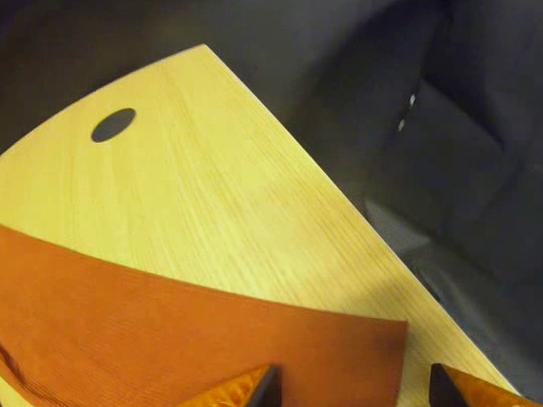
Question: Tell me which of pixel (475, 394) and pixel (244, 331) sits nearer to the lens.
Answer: Pixel (475, 394)

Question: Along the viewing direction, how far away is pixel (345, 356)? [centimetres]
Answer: 13.3 cm

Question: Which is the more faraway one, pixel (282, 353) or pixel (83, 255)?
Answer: Pixel (83, 255)

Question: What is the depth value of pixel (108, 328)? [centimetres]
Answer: 16.7 cm

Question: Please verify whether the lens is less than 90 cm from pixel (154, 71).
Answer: Yes

